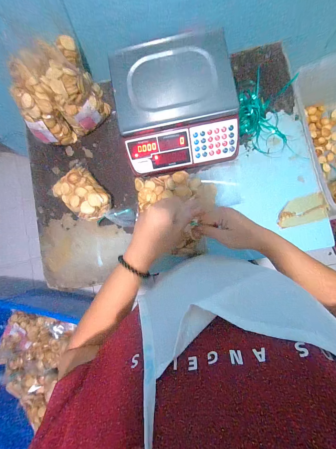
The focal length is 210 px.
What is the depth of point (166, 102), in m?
0.50
